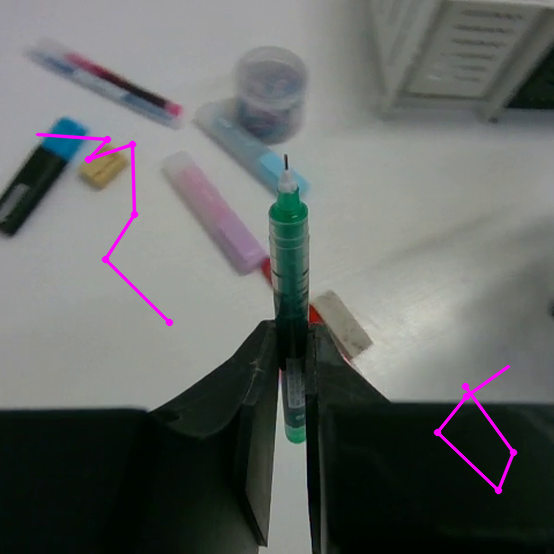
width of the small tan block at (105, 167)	3.7 cm
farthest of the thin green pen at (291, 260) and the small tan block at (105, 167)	The small tan block
